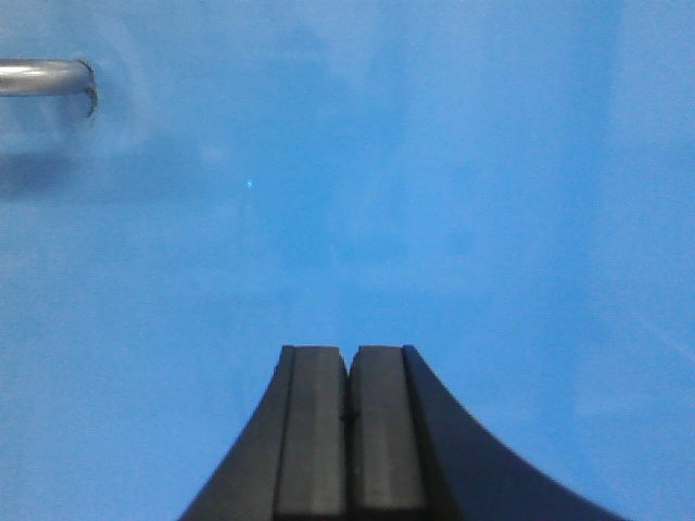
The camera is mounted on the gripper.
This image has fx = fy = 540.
(1) What distance separates point x=251, y=129 from the camera?
A: 37.1 centimeters
B: 18.4 centimeters
Solution: A
(2) Check: point x=404, y=141 nearer than 60 centimeters to camera?
A: No
B: Yes
Solution: B
(3) When you look at this photo, can you tell me which of the two, point x=55, y=58 or point x=443, y=308, is positioned farther away from the camera that took it?
A: point x=443, y=308
B: point x=55, y=58
Solution: A
